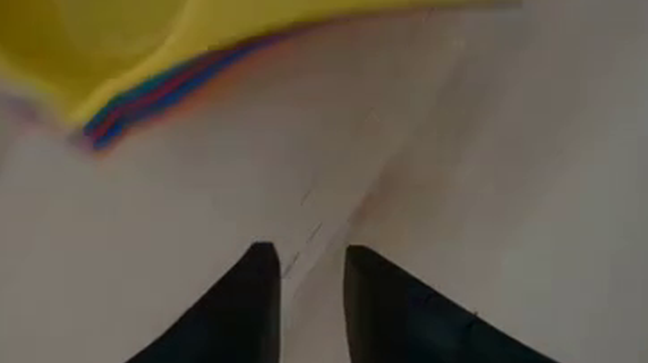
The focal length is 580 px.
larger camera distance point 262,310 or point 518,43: Point 518,43
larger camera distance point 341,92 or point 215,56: Point 341,92
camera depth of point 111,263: 0.20 m
